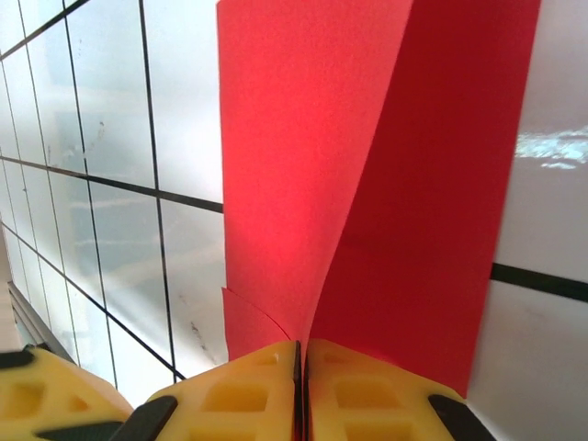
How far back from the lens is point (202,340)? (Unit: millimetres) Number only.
174
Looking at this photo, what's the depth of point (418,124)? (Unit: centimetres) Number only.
8.1
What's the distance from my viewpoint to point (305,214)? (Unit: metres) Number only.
0.110
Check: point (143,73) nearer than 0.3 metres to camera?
yes
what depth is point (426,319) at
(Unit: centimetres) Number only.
8.9
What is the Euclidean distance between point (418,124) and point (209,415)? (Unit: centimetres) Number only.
7.1
